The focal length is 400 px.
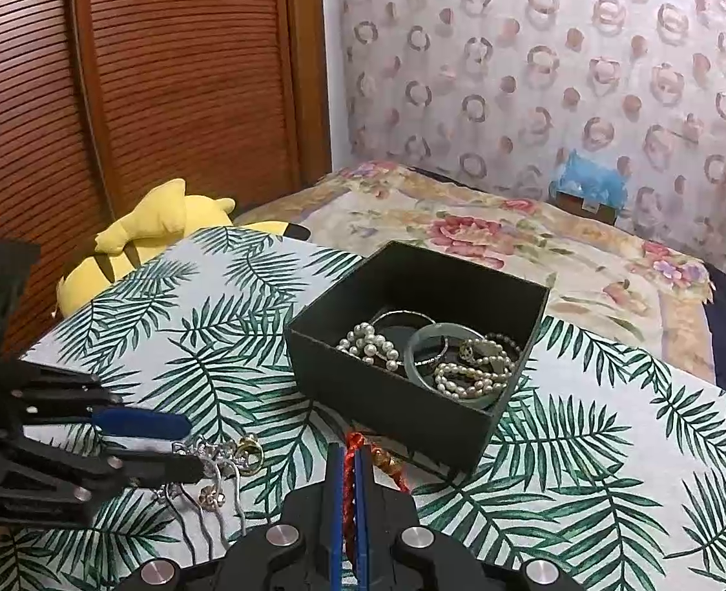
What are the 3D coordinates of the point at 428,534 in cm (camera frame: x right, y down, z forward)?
(1.4, 5.0, 7.2)

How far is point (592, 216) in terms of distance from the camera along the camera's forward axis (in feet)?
5.079

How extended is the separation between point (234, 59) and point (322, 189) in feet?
1.770

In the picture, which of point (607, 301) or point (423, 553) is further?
point (607, 301)

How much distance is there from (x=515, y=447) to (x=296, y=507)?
174mm

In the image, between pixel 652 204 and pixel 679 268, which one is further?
pixel 652 204

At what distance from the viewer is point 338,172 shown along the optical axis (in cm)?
151.1

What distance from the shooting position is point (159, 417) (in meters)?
0.200

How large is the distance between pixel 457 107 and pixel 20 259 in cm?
211.9

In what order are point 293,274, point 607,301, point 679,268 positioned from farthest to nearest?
1. point 679,268
2. point 607,301
3. point 293,274

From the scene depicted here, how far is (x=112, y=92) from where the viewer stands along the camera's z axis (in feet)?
2.422

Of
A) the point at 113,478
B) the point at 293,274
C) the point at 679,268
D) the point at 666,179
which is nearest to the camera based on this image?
the point at 113,478

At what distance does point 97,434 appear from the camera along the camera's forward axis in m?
0.227

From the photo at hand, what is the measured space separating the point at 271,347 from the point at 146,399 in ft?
0.347

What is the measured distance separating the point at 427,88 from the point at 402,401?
83.44 inches

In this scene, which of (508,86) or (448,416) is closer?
(448,416)

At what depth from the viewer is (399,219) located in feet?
3.949

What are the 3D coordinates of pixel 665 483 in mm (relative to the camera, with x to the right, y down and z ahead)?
(198, 109, 179)

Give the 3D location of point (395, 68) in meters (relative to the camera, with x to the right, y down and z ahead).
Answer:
(0.186, -1.265, 1.946)

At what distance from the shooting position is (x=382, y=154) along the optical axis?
228.7cm

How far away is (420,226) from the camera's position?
3.819 ft

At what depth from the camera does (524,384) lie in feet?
0.850

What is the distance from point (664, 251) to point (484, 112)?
1.157 meters
